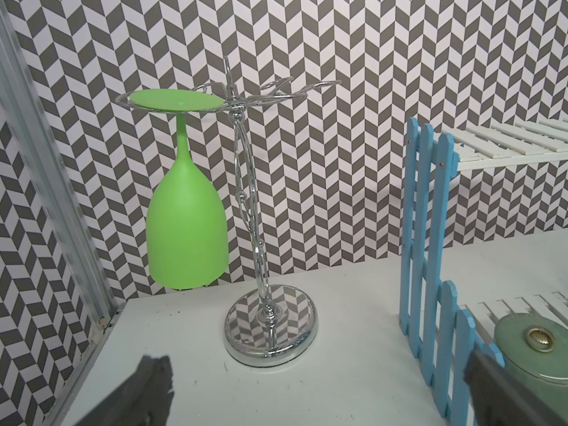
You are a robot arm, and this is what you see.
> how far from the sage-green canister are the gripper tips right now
Looks like 0.331 meters.
